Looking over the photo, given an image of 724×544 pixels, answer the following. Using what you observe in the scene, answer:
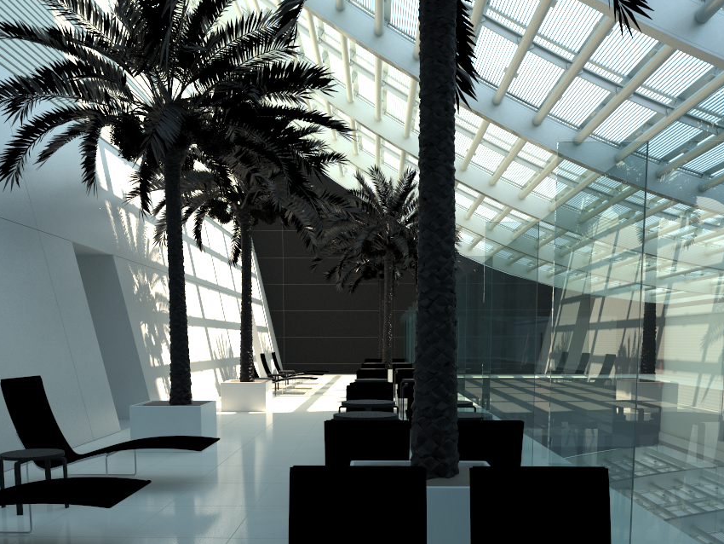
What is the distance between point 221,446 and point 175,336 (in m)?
1.72

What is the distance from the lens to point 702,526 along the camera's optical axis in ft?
11.0

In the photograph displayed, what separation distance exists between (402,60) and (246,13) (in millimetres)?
8298

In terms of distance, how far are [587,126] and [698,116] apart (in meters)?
12.5

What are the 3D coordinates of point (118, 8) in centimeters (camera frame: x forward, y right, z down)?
(1173, -352, -371)

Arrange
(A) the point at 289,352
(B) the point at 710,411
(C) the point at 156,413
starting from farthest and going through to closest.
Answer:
(A) the point at 289,352
(C) the point at 156,413
(B) the point at 710,411

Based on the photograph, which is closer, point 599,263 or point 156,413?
point 599,263

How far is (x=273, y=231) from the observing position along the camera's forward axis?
3575cm

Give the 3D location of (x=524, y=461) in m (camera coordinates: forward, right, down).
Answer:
(7.11, 1.60, 1.83)

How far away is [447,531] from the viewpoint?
4.30 metres

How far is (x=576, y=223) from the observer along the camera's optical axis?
445cm

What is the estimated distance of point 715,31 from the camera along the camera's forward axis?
10.8m

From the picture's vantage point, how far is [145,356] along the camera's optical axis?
1494 cm

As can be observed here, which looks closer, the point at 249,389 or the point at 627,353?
the point at 627,353

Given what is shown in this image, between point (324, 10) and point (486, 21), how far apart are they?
14.5 feet

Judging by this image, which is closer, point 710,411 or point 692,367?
point 710,411

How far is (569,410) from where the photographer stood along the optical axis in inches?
171

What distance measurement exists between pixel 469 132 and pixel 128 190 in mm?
8629

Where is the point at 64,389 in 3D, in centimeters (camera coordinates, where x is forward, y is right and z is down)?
(1074, -438, 169)

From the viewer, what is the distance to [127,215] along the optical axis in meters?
16.5

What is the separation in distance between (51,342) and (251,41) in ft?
16.4

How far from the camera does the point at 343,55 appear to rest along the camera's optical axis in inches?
775

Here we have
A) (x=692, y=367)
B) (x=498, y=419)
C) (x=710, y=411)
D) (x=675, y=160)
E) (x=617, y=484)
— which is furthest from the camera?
(x=498, y=419)
